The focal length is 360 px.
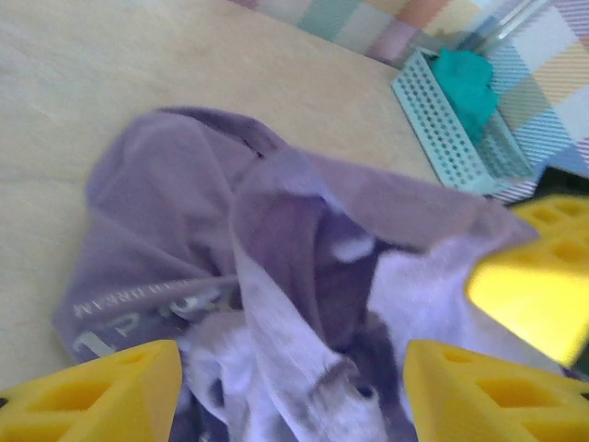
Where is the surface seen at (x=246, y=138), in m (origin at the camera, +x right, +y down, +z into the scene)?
(-0.052, -0.101, 0.438)

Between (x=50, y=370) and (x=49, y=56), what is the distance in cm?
29.6

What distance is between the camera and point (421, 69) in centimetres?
66.4

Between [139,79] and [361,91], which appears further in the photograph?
[361,91]

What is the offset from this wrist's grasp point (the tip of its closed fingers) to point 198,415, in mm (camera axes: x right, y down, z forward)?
(-71, 115, 185)

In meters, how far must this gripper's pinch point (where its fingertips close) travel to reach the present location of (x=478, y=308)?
0.068

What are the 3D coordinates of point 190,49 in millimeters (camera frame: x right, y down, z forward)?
(-128, -225, 466)

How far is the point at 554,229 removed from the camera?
126 mm

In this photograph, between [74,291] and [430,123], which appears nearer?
[74,291]

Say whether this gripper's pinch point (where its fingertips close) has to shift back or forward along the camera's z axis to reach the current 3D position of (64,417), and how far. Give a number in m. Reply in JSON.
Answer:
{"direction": "back", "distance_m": 0.034}

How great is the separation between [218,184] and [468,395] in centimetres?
30.1

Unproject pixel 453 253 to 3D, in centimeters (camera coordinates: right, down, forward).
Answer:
(5.4, 1.0, 11.8)

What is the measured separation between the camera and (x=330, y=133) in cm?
55.0

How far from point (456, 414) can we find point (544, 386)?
17 mm

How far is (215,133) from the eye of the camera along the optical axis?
405 mm

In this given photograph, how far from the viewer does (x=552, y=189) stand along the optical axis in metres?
0.166

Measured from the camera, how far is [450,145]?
63.7cm

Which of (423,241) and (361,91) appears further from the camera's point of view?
(361,91)

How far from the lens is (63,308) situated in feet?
0.771

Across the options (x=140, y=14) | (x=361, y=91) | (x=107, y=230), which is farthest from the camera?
(x=361, y=91)

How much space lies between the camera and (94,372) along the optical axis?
73mm

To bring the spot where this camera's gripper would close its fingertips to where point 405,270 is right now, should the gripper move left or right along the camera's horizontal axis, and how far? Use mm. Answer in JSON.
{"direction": "right", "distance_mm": 40}

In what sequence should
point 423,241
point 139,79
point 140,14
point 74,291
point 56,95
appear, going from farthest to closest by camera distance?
1. point 140,14
2. point 139,79
3. point 56,95
4. point 74,291
5. point 423,241

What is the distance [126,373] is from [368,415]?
0.094 meters

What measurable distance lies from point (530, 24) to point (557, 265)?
86.3 cm

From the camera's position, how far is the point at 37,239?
0.928ft

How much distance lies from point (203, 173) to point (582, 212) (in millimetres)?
286
